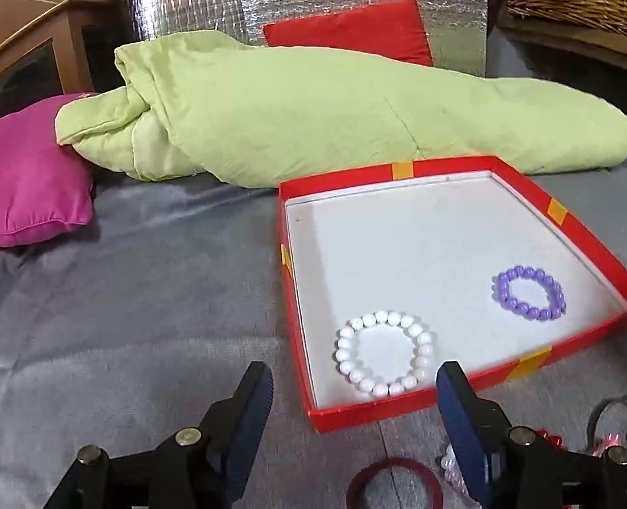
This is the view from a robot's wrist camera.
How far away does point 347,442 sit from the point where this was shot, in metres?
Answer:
The depth is 0.179 m.
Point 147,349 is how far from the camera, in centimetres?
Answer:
Somewhere near 25.7 cm.
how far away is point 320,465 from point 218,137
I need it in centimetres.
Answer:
The distance is about 33.3 cm.
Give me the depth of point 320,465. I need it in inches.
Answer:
Approximately 6.7 in.
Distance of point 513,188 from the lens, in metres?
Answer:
It's about 0.354 m away.
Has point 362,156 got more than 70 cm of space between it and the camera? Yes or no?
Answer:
no
